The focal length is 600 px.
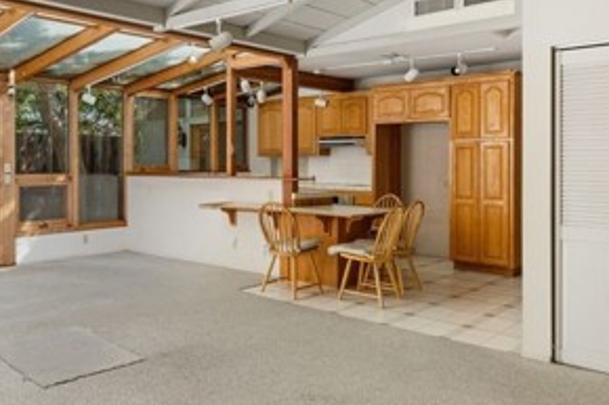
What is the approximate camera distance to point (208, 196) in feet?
24.8

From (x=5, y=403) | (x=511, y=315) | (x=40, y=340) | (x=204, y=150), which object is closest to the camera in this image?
(x=5, y=403)

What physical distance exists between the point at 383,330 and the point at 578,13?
2.51 metres

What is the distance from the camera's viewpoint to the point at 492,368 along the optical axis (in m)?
4.16

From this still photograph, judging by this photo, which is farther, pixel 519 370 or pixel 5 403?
pixel 519 370

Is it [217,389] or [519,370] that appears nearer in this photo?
[217,389]

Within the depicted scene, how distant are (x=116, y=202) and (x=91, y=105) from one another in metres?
1.45

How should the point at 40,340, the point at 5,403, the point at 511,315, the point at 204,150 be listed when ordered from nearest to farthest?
the point at 5,403 < the point at 40,340 < the point at 511,315 < the point at 204,150

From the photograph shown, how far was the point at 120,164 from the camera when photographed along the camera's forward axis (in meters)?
8.30

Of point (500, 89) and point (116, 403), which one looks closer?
point (116, 403)

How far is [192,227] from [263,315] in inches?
112

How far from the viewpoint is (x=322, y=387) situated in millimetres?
3604

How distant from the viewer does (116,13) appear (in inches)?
189

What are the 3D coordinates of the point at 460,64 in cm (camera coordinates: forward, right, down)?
(721, 165, -157)

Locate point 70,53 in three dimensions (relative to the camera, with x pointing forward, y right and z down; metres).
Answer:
(6.03, -2.52, -1.61)

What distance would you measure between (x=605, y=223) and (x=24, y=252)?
19.5 ft

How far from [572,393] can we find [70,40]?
513cm

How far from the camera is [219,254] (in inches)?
292

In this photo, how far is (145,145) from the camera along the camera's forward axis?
8.51 metres

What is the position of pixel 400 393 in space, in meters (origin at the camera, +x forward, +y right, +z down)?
(3.61, 0.47, 1.04)

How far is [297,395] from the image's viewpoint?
11.3 ft

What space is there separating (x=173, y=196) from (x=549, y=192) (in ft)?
15.9

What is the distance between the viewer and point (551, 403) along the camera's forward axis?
363cm
